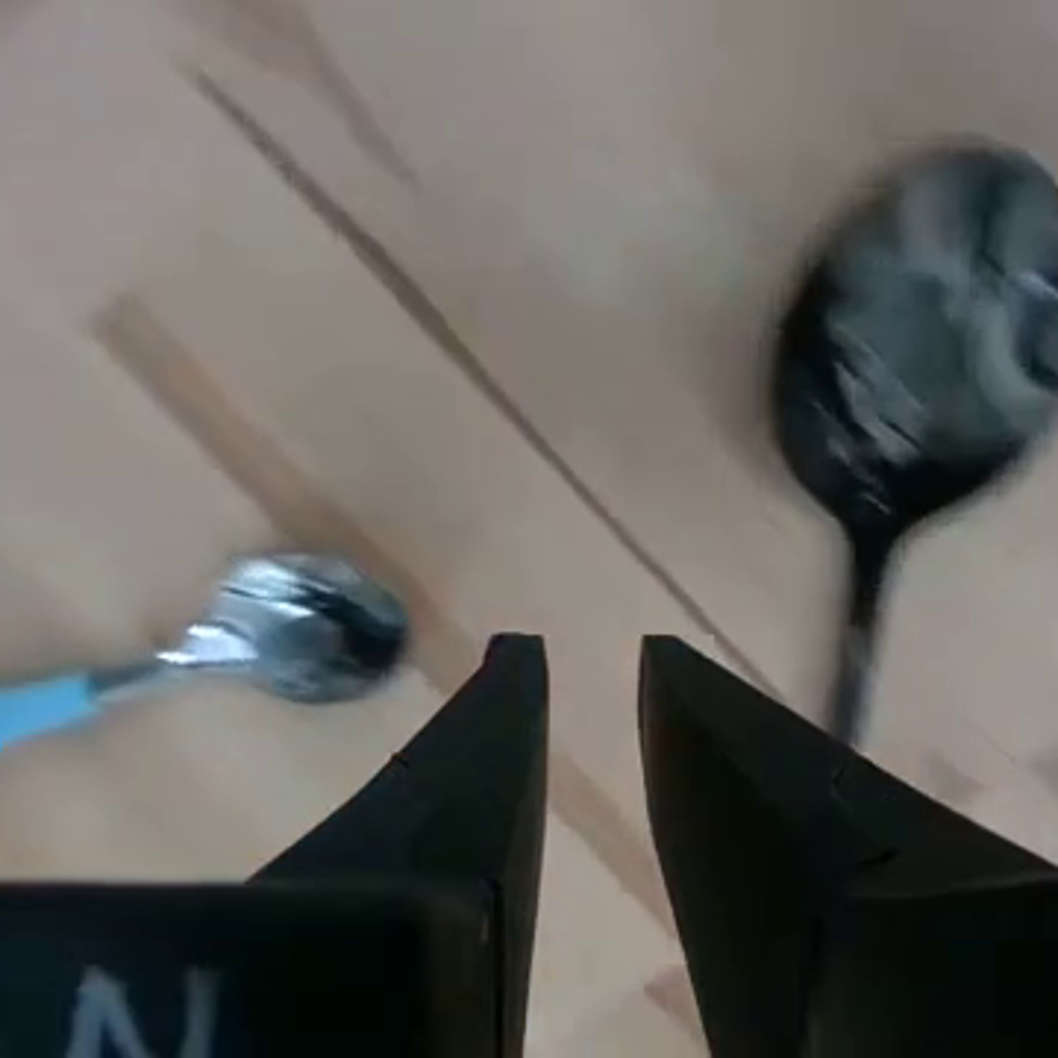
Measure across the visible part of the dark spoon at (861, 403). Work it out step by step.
Physical span ≈ 3.4 cm
Endpoints: (776, 351), (989, 481)
Span in pixels = √((989 - 776)² + (481 - 351)²) = 250 px
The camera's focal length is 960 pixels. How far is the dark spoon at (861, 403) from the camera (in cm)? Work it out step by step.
Depth = focal length × physical span / span in pixels = 960 × 3.4 / 250 = 13.1 cm
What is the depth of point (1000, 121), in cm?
12.3
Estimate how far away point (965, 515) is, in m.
0.139
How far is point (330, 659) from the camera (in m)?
0.156
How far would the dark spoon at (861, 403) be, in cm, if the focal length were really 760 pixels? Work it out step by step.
Depth = focal length × physical span / span in pixels = 760 × 3.4 / 250 = 10.3 cm
